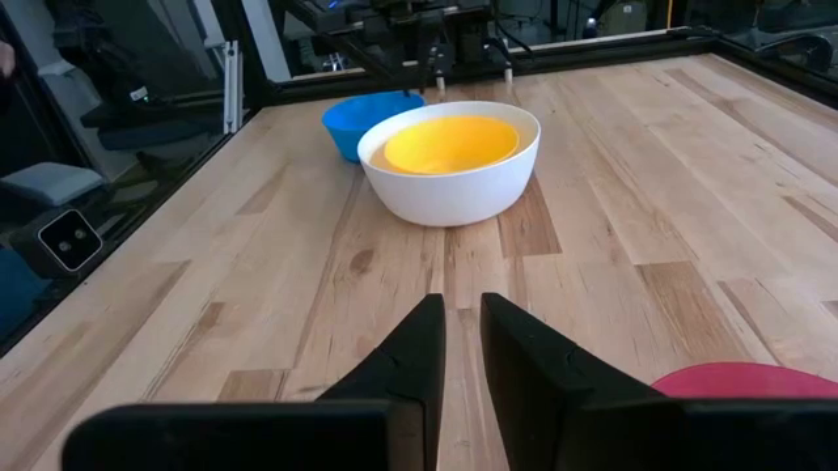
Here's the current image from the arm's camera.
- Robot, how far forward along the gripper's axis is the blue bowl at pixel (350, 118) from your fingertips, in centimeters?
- 43.5 centimeters
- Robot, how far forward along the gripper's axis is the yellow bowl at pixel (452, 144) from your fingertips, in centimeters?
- 32.6 centimeters
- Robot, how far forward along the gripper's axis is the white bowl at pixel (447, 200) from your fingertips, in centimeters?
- 21.7 centimeters
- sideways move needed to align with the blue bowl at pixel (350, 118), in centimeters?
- Left: 10.0 centimeters
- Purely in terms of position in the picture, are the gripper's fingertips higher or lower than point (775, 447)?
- Higher
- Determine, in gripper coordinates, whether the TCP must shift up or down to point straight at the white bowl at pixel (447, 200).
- Down
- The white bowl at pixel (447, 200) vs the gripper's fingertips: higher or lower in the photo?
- Higher
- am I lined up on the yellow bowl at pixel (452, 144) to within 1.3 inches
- Yep
